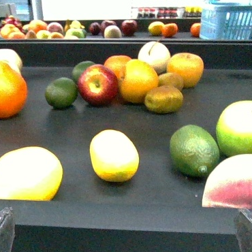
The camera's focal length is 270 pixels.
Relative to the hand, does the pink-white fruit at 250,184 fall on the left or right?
Right
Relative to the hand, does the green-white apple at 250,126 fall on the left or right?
Right
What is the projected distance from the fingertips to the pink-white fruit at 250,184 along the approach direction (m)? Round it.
0.11 m
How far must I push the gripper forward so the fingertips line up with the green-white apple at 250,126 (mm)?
238 mm
